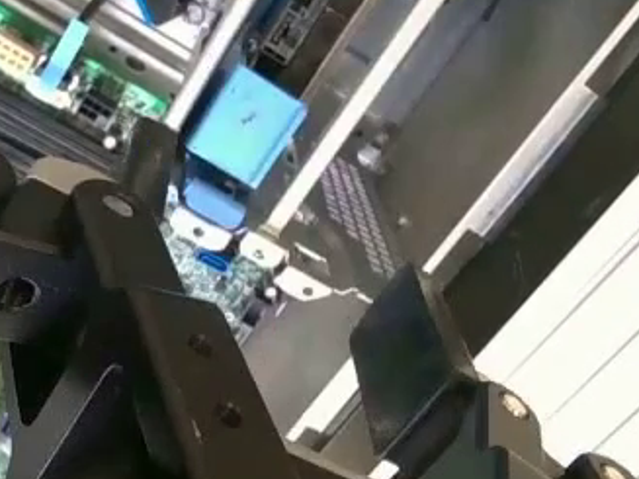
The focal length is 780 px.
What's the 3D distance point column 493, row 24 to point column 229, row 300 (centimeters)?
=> 17.6
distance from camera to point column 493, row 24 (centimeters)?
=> 31.9
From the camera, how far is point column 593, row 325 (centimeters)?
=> 42.9
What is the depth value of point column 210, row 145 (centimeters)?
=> 20.1
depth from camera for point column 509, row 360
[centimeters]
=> 43.3
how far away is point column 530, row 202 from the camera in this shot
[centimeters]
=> 20.0
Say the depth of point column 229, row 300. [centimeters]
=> 38.3
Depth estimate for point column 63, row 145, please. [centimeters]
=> 33.5
